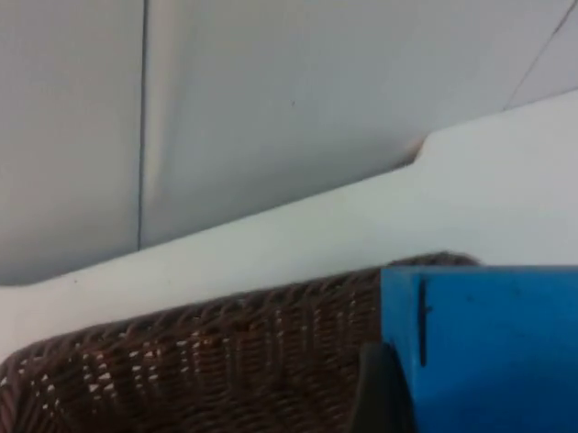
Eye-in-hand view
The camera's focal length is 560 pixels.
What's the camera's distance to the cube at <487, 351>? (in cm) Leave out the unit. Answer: 8.9
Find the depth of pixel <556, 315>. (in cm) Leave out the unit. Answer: 9.1
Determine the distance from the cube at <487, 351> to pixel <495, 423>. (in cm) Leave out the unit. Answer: 1.1
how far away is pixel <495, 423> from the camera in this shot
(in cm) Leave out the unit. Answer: 8.8
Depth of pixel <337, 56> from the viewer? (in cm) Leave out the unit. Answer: 36.1
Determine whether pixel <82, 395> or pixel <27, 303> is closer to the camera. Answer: pixel <82, 395>
